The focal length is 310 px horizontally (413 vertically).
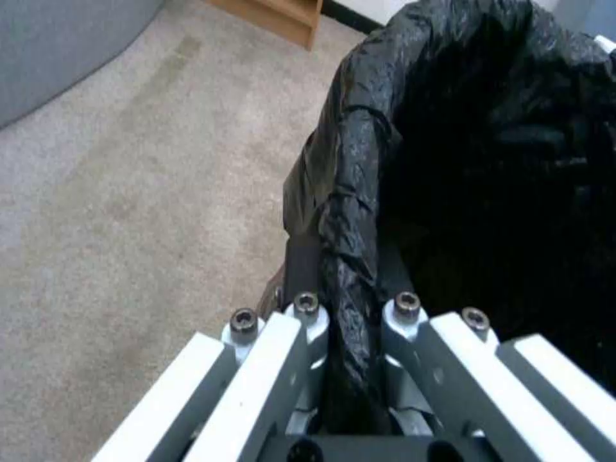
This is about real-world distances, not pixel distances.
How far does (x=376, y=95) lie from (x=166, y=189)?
45.5cm

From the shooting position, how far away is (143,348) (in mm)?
354

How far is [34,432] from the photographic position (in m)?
0.284

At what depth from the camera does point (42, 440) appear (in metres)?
0.283

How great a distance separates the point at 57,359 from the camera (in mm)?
320

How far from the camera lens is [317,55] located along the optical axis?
96.6 cm

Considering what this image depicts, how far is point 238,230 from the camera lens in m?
0.495

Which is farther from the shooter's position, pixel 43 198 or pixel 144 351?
pixel 43 198

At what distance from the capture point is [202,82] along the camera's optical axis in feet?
2.250

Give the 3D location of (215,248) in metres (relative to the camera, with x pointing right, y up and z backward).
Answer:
(-0.138, -0.020, -0.461)

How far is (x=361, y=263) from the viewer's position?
0.095 m

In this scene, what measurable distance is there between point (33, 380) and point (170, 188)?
25.5cm

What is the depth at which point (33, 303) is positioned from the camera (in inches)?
13.46

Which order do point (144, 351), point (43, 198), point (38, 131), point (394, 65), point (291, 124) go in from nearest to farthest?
point (394, 65) < point (144, 351) < point (43, 198) < point (38, 131) < point (291, 124)

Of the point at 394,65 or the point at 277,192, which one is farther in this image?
the point at 277,192

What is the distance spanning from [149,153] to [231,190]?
0.142 metres

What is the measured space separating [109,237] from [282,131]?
1.236 ft

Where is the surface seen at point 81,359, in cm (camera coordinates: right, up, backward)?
(-24.1, -10.2, -32.8)

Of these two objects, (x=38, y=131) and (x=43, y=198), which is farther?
(x=38, y=131)

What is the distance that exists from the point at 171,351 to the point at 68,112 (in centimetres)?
37.7

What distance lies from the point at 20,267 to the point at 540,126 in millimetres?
500

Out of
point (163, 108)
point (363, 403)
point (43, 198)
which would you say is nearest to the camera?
point (363, 403)

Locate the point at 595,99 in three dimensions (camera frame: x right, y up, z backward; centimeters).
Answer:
(14.4, 4.9, -15.7)
